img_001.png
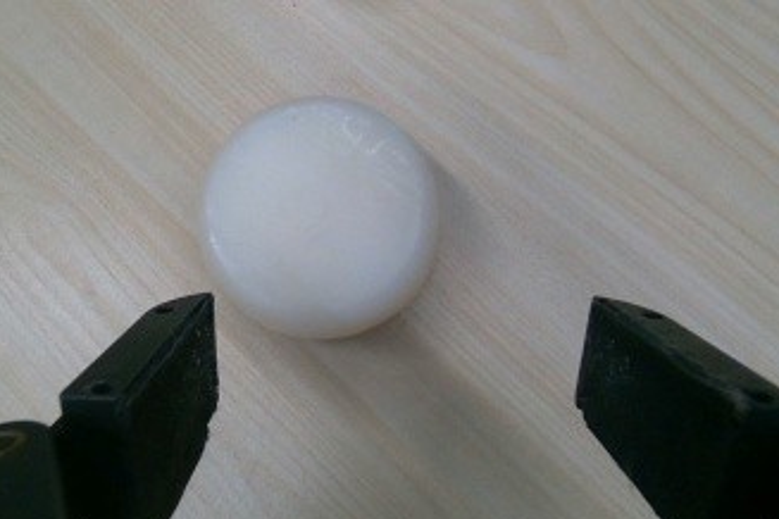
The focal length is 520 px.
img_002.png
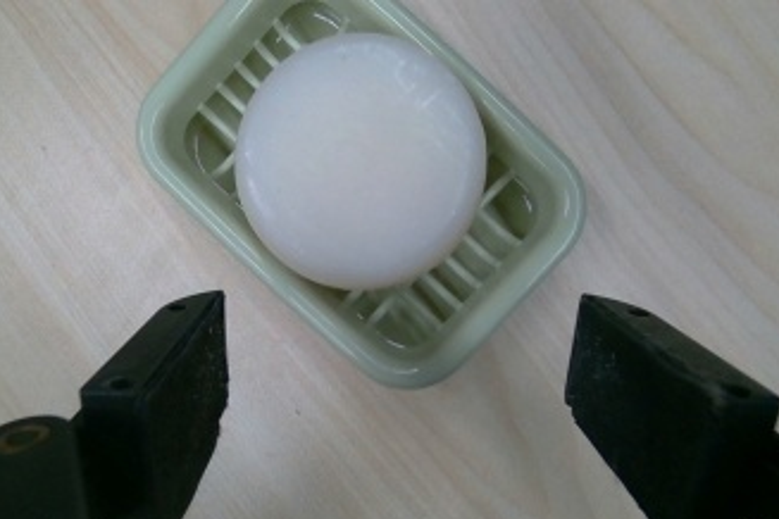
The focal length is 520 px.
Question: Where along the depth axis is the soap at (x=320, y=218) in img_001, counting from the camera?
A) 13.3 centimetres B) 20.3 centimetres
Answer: A

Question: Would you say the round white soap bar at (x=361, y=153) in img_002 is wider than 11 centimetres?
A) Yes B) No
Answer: B

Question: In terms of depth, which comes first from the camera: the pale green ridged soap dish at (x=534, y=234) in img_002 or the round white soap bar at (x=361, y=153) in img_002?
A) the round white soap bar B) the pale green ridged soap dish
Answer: A

